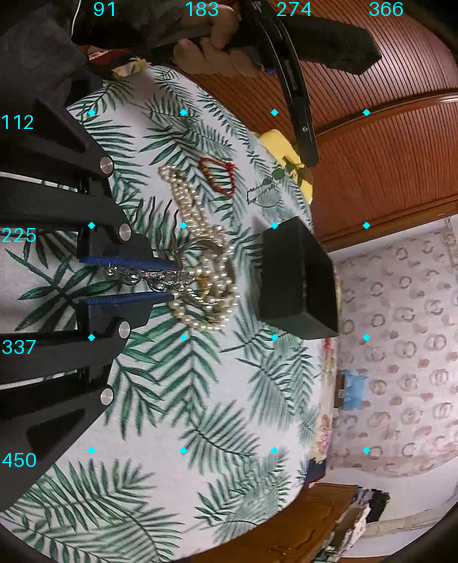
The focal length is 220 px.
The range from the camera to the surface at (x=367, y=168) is 0.791m.
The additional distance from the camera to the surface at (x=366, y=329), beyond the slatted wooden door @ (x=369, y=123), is 1.111m.
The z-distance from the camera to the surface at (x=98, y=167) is 0.060m.
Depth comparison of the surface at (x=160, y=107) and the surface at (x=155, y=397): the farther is the surface at (x=160, y=107).
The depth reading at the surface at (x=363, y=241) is 1.909m.
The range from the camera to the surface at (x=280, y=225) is 0.269m.
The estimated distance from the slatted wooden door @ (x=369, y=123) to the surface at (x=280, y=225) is 0.876m.
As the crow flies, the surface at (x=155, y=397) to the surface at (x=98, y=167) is 0.144m.
